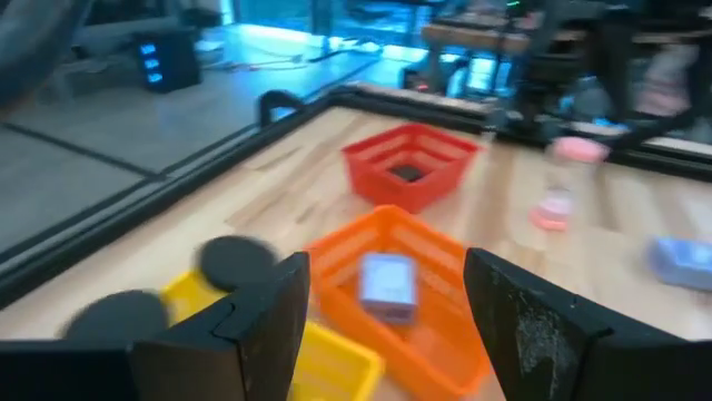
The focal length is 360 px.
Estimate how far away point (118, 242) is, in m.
0.36
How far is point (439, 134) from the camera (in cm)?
50.1
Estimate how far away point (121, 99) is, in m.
3.19
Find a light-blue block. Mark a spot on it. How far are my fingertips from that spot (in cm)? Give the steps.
Where the fingertips would meet: pixel (391, 267), depth ~ 11.0 cm
Light-blue block: pixel (389, 287), depth ~ 29.1 cm
Forward = object depth - fingertip depth = 29.1 - 11.0 = 18.1 cm
Right of the fingertips ~ 1.5 cm
Down from the fingertips ~ 4.8 cm
Total distance = sqrt(forward**2 + right**2 + down**2) = sqrt(18.1**2 + 1.5**2 + 4.8**2) = 18.8 cm
